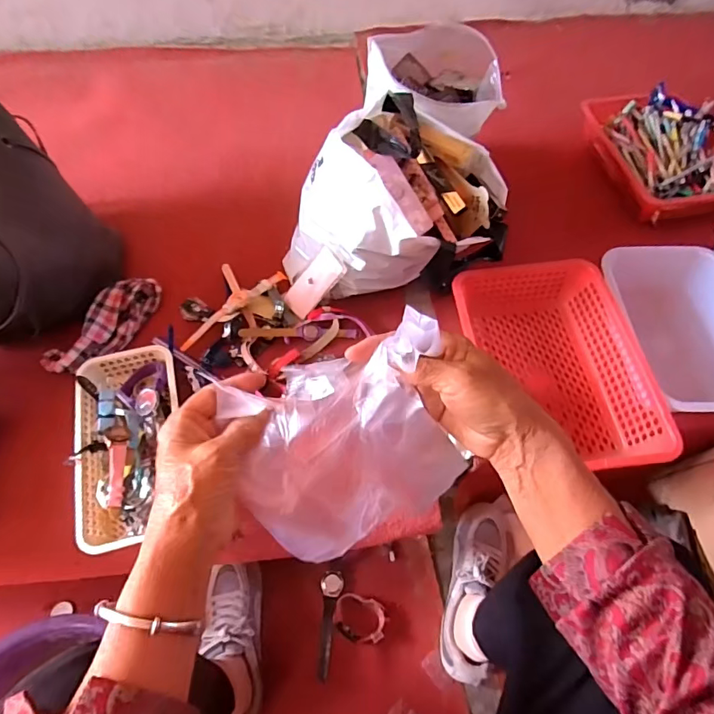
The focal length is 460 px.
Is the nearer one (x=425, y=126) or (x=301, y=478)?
(x=301, y=478)

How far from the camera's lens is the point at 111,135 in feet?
3.307

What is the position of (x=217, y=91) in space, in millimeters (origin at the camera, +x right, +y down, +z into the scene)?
(-345, -654, 1137)

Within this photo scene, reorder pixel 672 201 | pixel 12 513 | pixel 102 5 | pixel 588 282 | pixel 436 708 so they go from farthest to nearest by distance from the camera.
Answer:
1. pixel 102 5
2. pixel 672 201
3. pixel 588 282
4. pixel 436 708
5. pixel 12 513

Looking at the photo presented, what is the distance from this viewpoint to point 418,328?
0.294 meters

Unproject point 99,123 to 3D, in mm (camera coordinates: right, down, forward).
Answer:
(-574, -521, 1030)

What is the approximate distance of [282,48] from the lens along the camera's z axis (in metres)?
1.247

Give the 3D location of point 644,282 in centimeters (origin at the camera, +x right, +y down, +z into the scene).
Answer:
(50.2, -13.0, 80.5)

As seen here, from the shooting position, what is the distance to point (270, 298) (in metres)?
0.774

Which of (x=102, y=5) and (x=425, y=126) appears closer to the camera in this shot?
(x=425, y=126)

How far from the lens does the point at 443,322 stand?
31.42 inches

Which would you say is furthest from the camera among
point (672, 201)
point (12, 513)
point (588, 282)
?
point (672, 201)

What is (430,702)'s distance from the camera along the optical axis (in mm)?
648

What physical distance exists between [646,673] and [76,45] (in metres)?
1.665

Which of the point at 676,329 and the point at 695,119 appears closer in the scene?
the point at 676,329

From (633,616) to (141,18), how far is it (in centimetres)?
163.5

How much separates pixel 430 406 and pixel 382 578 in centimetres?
48.5

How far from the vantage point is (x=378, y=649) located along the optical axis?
0.680 meters

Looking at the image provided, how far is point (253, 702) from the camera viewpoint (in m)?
0.591

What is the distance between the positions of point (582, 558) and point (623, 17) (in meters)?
1.694

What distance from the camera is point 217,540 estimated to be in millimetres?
300

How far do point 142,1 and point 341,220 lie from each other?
1098mm

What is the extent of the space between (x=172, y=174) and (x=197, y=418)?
2.646 ft
